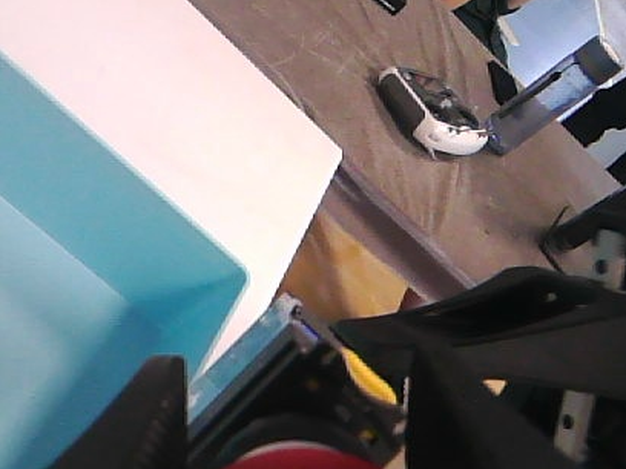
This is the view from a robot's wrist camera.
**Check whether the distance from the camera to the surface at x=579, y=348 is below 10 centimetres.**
No.

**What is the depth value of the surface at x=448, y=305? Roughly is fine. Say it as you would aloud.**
Twenty-two centimetres.

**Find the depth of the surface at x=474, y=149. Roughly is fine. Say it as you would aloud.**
One hundred twenty-nine centimetres.

